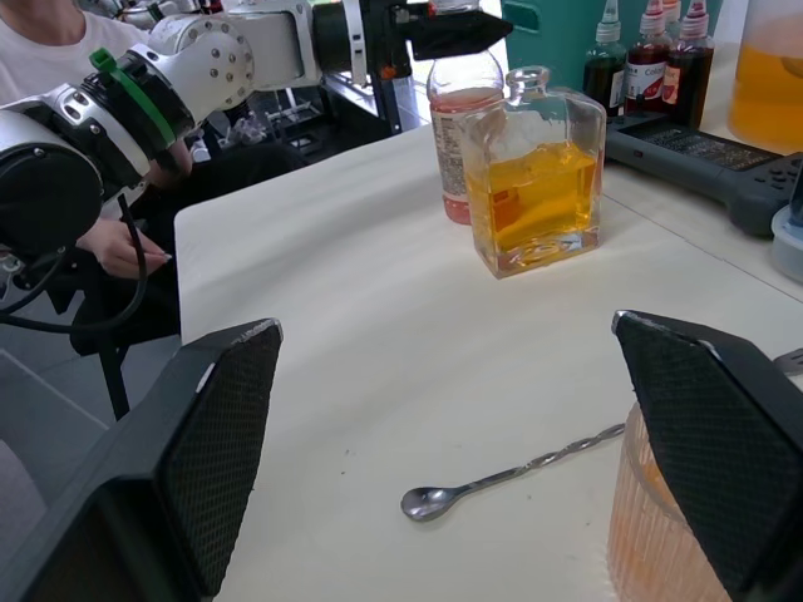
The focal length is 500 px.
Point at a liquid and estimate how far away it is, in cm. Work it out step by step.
Pixel: (533, 201)
Edge pixels: (473, 226), (598, 187)
Span in pixels = √((598 − 473)² + (226 − 187)²) = 131 px
Real span ≈ 9.5 cm
Distance from the camera = focal length × real span ÷ span in pixels = 500 × 9.5 ÷ 131 = 36.3 cm
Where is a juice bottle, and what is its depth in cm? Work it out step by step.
Pixel: (648, 55)
Edge pixels: (627, 54), (666, 59)
Span in pixels = √((666 − 627)² + (59 − 54)²) = 39 px
Real span ≈ 3.5 cm
Distance from the camera = focal length × real span ÷ span in pixels = 500 × 3.5 ÷ 39 = 44.9 cm
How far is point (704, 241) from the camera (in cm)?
37.6
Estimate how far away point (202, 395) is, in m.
0.066
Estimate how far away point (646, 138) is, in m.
0.450
